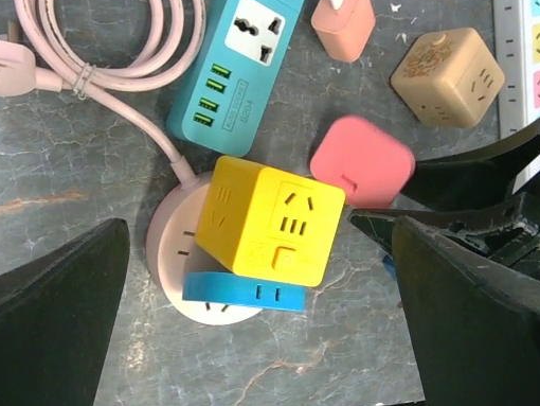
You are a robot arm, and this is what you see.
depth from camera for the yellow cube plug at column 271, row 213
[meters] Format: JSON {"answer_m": 0.242}
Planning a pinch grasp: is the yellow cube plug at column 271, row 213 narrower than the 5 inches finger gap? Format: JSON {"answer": true}
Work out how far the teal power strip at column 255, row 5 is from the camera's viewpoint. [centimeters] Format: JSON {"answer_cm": 28.2}
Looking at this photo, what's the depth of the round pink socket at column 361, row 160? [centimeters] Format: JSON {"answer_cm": 32.6}
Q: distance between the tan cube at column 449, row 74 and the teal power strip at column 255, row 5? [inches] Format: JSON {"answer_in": 5.9}
